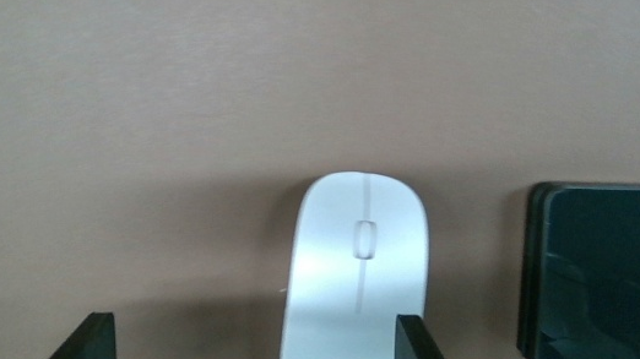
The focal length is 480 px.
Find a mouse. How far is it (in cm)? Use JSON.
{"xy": [359, 262], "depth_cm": 20.4}
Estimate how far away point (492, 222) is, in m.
0.231
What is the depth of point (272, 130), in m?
0.220
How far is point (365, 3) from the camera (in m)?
0.219
